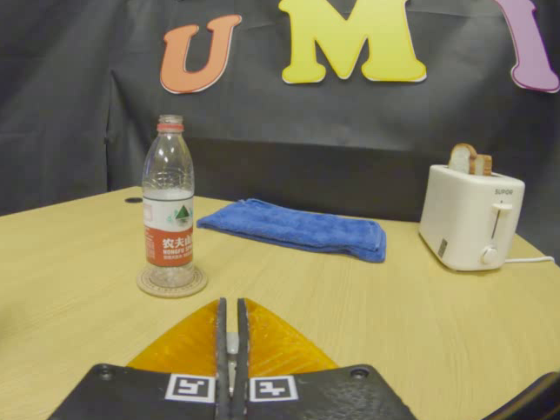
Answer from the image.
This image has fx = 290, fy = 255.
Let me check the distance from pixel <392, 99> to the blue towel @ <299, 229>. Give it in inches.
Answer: That's roughly 15.0 in.
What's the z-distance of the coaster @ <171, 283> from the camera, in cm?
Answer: Roughly 30.7 cm.
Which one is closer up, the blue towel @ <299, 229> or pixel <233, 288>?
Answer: Going with pixel <233, 288>.
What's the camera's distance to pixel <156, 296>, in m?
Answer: 0.287 m.
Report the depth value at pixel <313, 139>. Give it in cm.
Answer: Pixel <313, 139> sits about 64.2 cm away.
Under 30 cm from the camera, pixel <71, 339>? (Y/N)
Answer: Y.
